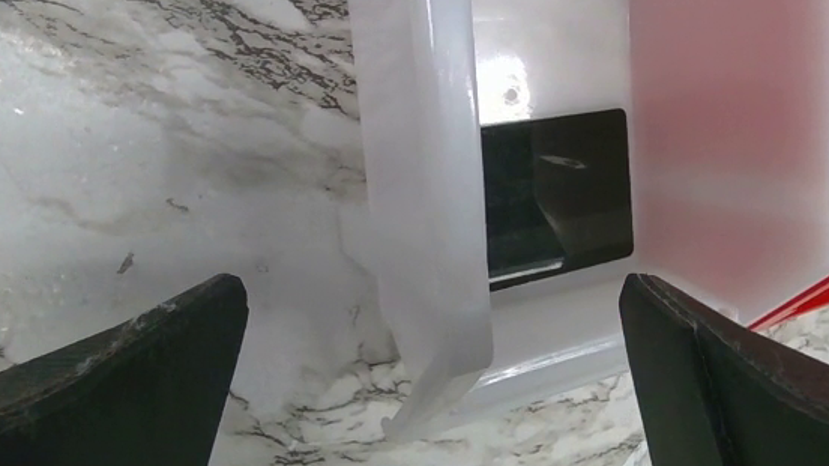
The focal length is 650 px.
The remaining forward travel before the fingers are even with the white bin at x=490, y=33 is 9 centimeters.
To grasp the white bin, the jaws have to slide right.
